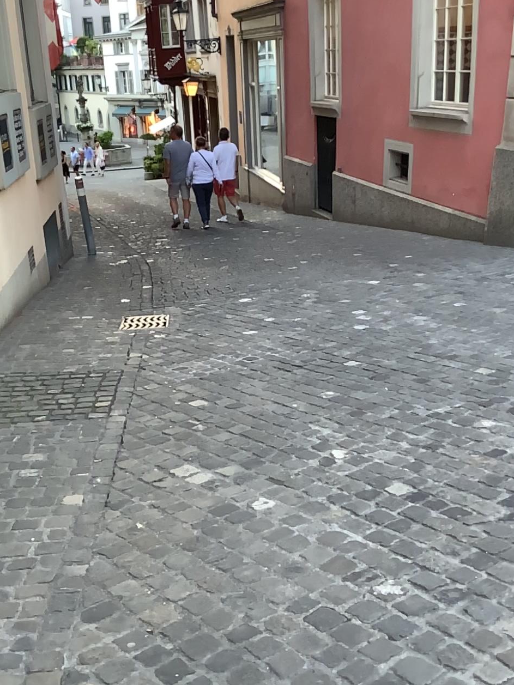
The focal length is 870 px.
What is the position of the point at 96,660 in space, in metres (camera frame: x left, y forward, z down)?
(0.43, 2.31, 0.85)

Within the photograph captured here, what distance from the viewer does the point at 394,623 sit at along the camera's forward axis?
239cm

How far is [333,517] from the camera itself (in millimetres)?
3095

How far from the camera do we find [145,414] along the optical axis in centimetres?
435

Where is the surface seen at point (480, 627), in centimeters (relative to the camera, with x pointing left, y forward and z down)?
(-60, 235, 77)

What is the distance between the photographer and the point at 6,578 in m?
2.77

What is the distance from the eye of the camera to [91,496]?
3403 millimetres

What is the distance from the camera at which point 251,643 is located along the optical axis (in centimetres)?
234

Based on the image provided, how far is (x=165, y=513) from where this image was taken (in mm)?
3223

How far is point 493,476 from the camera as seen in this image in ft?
11.0

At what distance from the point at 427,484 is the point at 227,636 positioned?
1220 mm

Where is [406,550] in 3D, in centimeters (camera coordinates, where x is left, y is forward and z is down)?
(-48, 282, 67)

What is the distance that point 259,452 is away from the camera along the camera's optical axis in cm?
378
